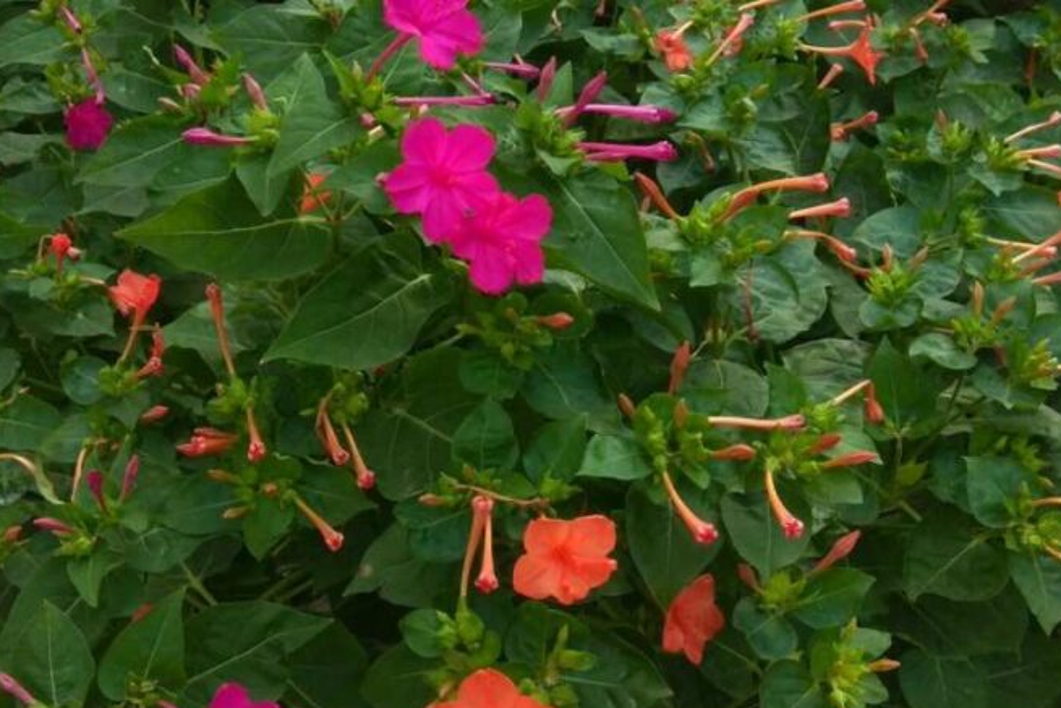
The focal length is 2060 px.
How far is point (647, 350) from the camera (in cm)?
63.9
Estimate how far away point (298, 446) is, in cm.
61.2
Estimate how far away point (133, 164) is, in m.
0.63
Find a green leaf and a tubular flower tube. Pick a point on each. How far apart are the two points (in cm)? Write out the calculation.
Green leaf: at (232, 238), depth ≈ 57.3 cm
Tubular flower tube: at (472, 545), depth ≈ 57.8 cm
Offset across the image ≈ 10.8 cm
Depth offset = 57.8 − 57.3 = 0.5 cm
Straight-line distance = √(offset across the image² + depth offset²) = √(10.8² + 0.5²) = 10.8 cm
